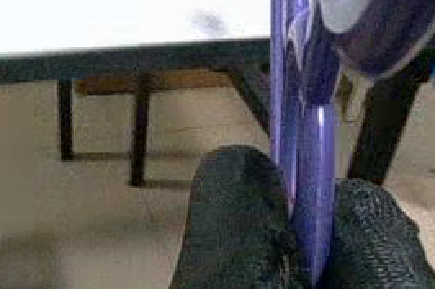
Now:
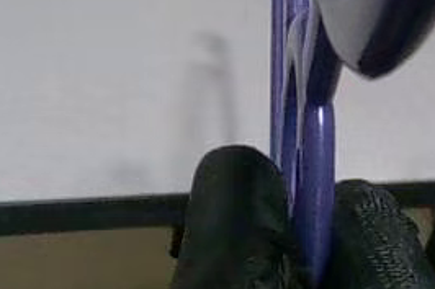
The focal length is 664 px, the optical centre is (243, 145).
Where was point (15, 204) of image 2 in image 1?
[53, 55]
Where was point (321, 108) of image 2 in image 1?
on the gripper
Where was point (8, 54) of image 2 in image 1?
out of view
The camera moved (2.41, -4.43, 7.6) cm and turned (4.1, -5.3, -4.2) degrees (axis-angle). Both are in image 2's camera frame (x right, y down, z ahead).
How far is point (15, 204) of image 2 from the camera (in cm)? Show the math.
Match in image 1: (53, 55)
Lens distortion: small
With the camera's turn undone = (53, 55) rotated by (-4.1, 5.3, 4.2) degrees = (124, 93)
Shift in y = 93 - 204 = -111 px
Pixels from centre = 93 - 145 = -52 px
Depth = (focal length * move down - pixels from centre * move ahead) / shift = (664 * (-4.43) - (-52) * 7.6) / (-111) = (-2941.52 - (-395.2)) / (-111) = -2546.32 / (-111) = 22.9 cm
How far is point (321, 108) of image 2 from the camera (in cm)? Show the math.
Match in image 1: it moves with the camera, so can't triangulate
Estimated depth: about 8.1 cm
